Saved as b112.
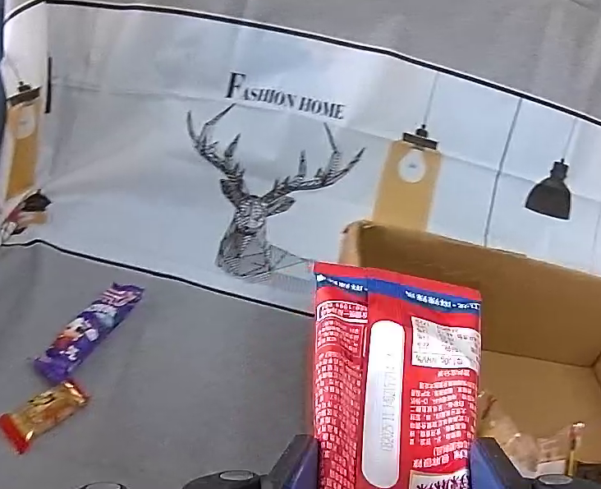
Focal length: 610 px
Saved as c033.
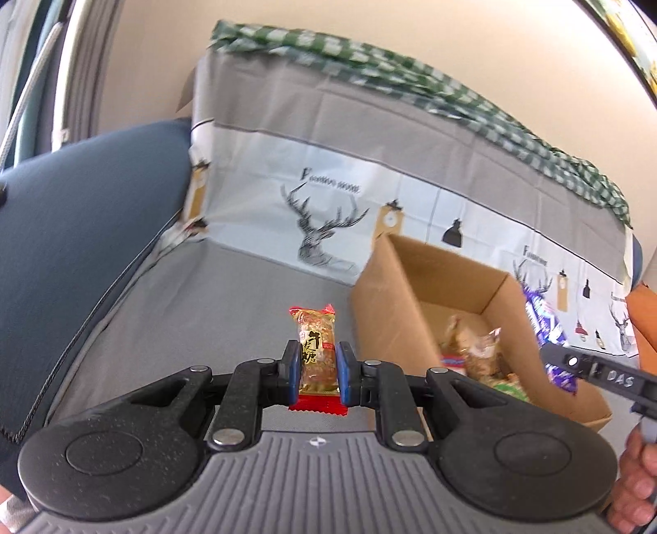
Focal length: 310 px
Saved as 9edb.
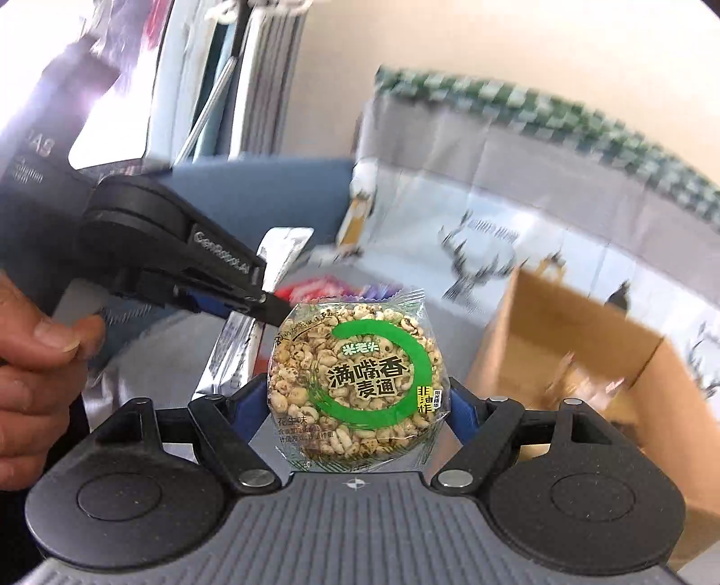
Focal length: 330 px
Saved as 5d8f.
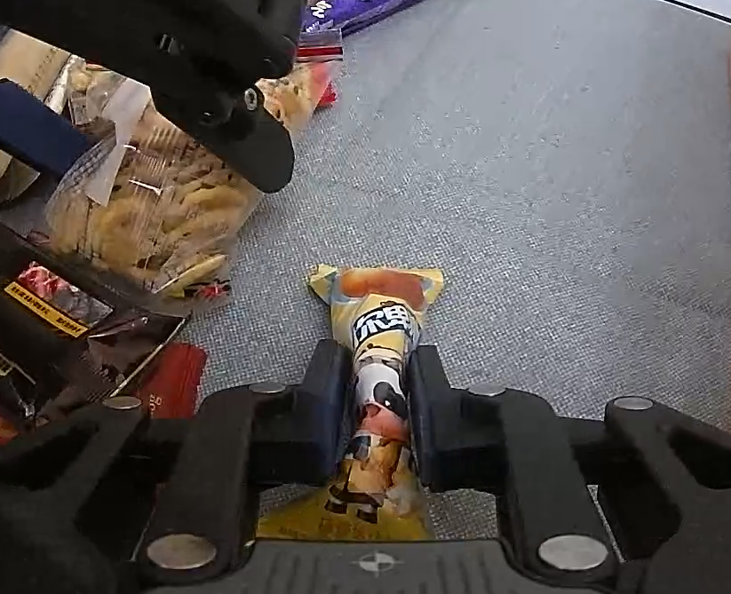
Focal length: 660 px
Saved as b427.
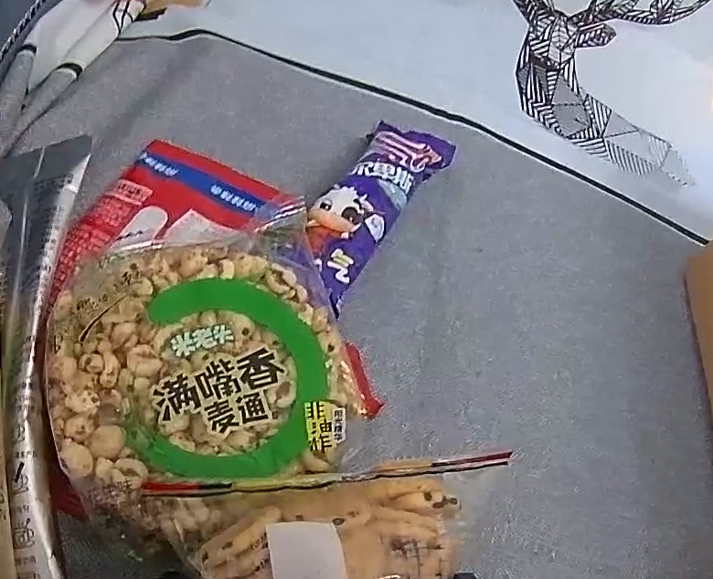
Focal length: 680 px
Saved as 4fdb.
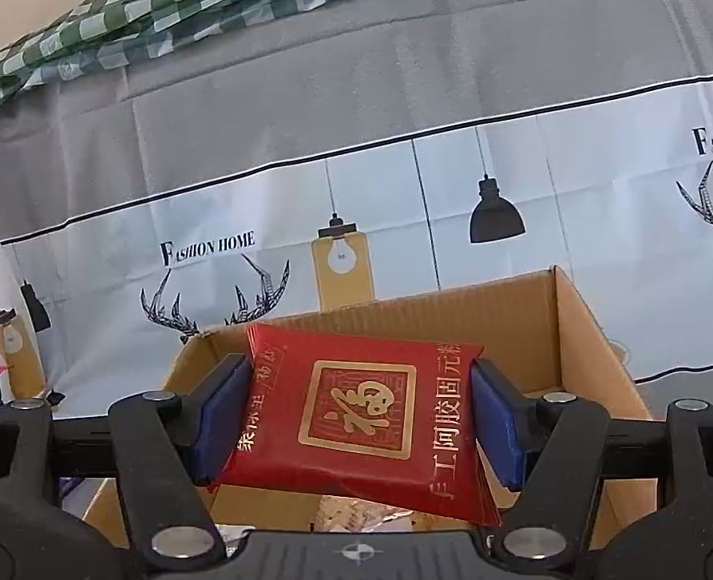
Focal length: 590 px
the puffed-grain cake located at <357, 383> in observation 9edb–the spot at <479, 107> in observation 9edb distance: 702 mm
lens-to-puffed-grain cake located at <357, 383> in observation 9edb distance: 117 mm
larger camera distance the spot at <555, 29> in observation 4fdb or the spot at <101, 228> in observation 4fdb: The spot at <101, 228> in observation 4fdb
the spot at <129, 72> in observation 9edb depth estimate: 721 mm
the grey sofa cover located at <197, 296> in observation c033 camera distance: 391 mm
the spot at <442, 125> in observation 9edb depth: 649 mm
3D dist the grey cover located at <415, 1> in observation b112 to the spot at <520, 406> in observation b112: 425 mm
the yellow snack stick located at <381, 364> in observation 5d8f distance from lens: 127 mm
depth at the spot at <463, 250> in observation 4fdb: 616 mm
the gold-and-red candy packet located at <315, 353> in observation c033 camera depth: 157 mm
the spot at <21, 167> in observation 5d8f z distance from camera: 216 mm
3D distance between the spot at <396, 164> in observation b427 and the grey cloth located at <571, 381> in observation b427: 108 mm
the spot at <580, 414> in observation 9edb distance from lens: 74 mm
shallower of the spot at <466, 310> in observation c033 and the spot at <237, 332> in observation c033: The spot at <237, 332> in observation c033
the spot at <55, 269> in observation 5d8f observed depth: 181 mm
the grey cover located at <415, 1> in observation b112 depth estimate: 611 mm
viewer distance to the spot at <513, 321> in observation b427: 266 mm
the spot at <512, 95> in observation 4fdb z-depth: 590 mm
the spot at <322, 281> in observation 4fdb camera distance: 644 mm
